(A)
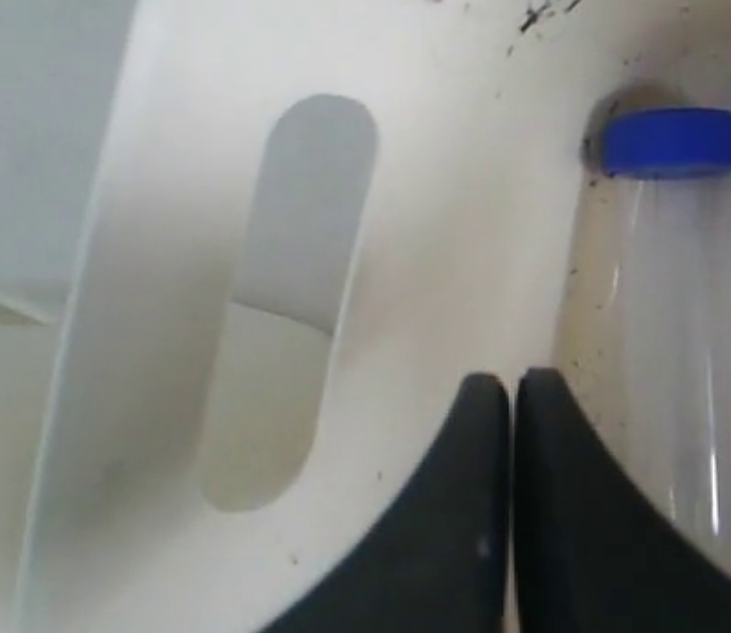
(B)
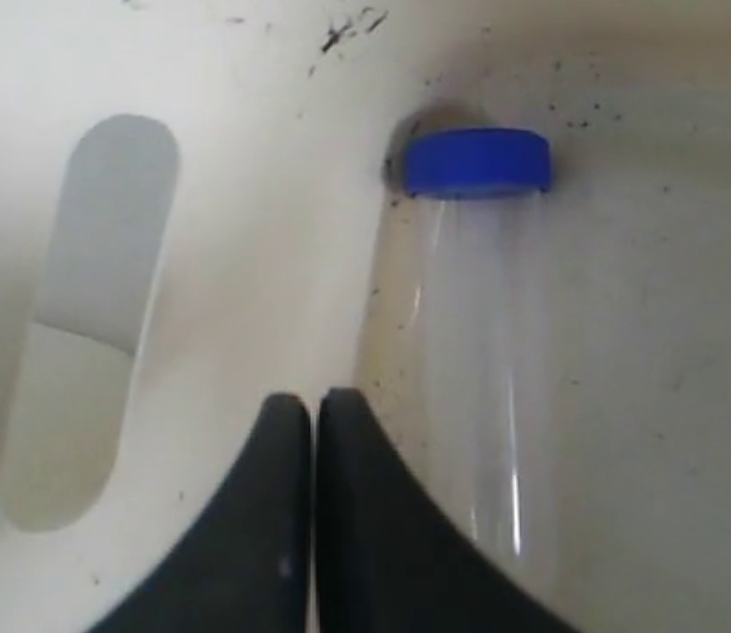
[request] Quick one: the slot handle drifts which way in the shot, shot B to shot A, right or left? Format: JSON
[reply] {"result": "right"}
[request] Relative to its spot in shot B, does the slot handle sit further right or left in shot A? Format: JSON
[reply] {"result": "right"}
